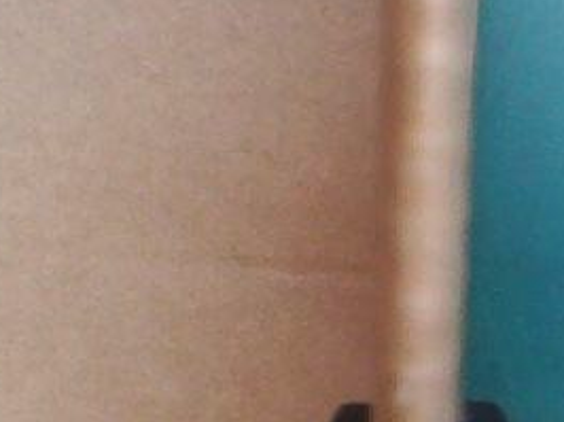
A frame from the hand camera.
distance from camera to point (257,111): 16.5 cm.
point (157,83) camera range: 16.9 cm.
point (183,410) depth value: 17.8 cm.
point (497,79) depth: 16.0 cm.
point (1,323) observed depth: 18.4 cm.
